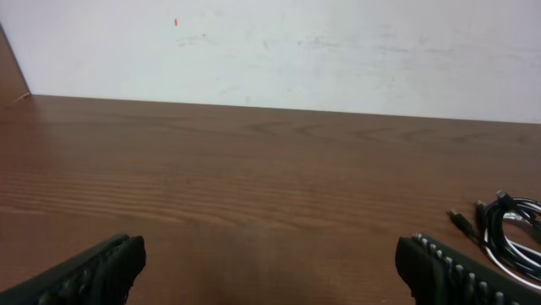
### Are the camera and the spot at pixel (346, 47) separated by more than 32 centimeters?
yes

